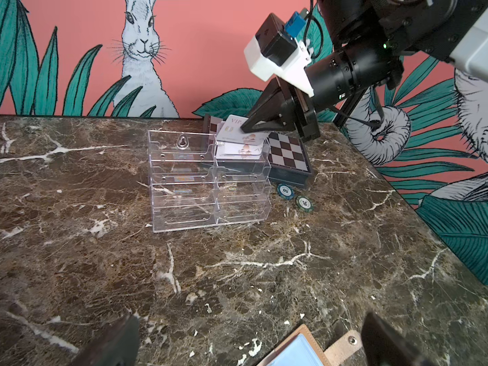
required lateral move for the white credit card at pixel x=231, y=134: left
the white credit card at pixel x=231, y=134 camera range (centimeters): 37.8
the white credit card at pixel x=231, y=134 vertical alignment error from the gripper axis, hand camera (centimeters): up: 0.4
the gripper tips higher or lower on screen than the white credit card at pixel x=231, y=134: lower
